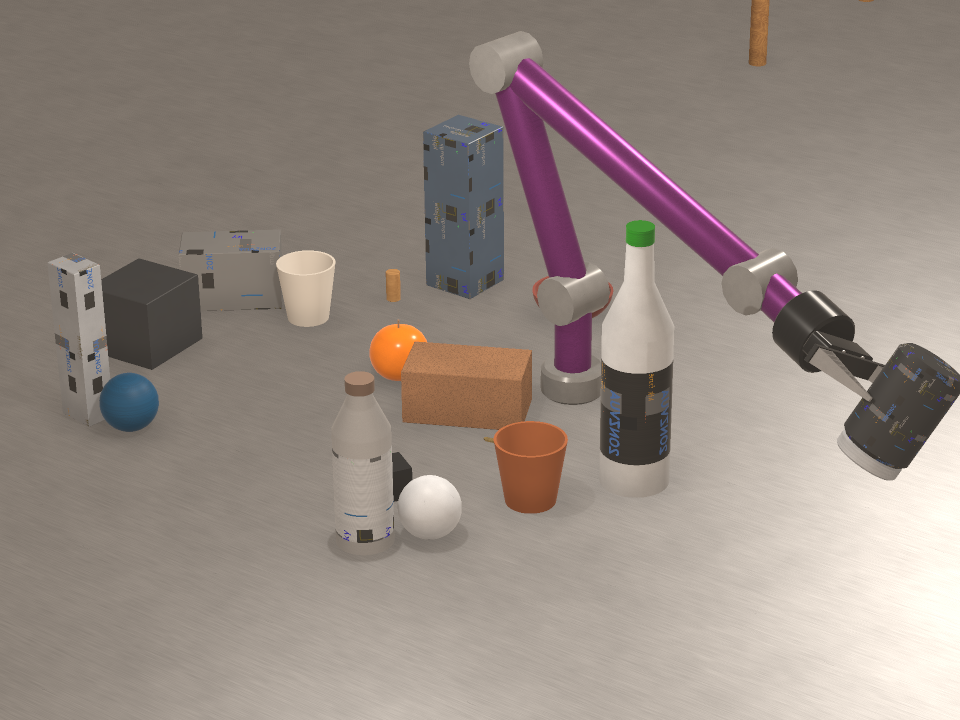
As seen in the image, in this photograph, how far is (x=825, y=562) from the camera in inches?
93.25

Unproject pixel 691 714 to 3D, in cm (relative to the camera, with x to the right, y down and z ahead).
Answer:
(19.5, 32.7, 213.8)

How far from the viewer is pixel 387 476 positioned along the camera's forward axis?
2.362m

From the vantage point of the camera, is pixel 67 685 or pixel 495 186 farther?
pixel 495 186

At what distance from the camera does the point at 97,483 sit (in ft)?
8.280

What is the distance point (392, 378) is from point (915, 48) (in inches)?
55.30

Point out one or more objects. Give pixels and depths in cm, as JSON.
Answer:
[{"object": "bottle", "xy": [636, 377], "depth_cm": 242.0}, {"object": "cup", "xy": [306, 286], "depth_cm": 282.5}]

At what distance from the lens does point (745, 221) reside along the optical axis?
3133 mm

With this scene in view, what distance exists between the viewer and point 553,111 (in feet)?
8.393

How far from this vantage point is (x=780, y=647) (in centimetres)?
223.4

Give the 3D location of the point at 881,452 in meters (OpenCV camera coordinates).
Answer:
(0.403, 0.093, 2.328)

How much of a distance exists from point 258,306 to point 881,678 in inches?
40.82

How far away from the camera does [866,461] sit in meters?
2.337

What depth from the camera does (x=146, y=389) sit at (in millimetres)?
2599

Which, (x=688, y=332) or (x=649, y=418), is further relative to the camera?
(x=688, y=332)

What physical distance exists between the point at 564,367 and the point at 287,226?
61.5cm

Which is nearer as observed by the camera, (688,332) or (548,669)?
(548,669)

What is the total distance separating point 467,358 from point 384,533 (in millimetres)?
319
